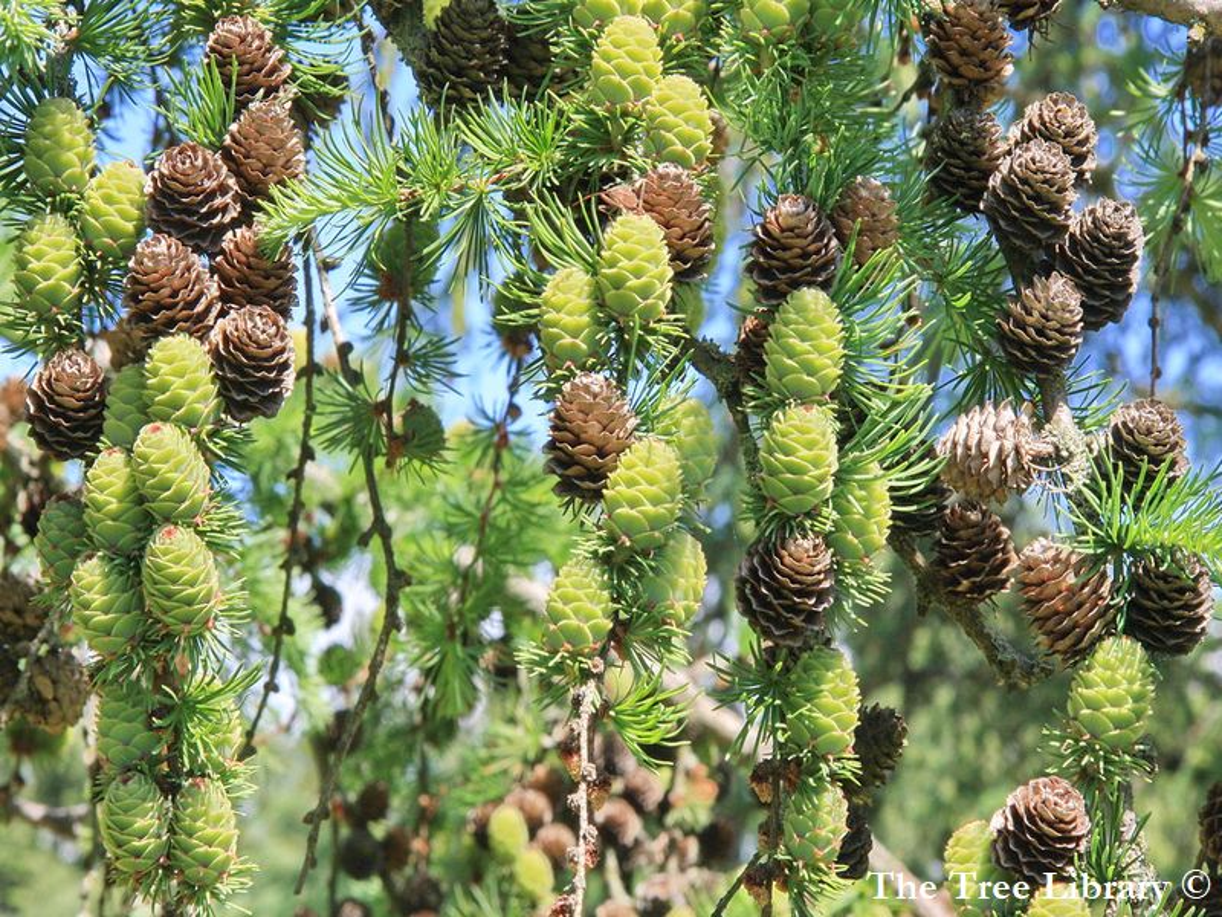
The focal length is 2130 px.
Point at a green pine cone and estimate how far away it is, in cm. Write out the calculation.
Position in the image: (1114, 693)
Opposite edges: (1106, 745), (1121, 638)
Apparent size = √((1121 - 1106)² + (745 - 638)²) = 108 px
Physical size ≈ 3.0 cm
Depth = focal length · physical size / apparent size = 2130 · 3.0 / 108 = 59.2 cm
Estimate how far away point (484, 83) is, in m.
0.663
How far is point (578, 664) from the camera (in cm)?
56.3
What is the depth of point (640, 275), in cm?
57.8
